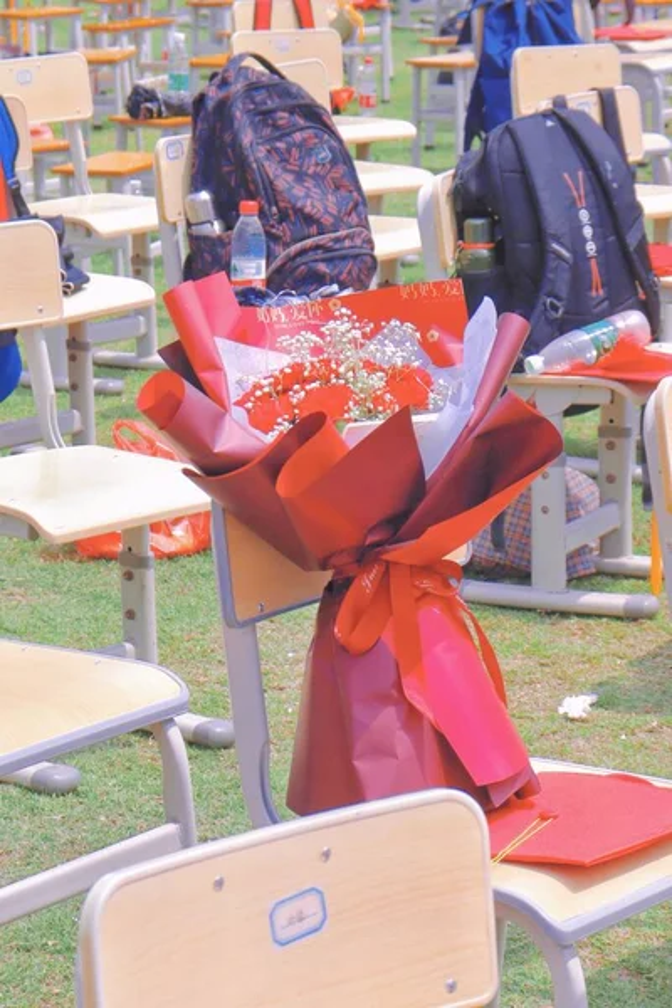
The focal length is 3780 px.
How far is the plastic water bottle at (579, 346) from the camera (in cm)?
826.6
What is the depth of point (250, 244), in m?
9.797
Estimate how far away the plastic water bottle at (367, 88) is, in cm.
2302.3
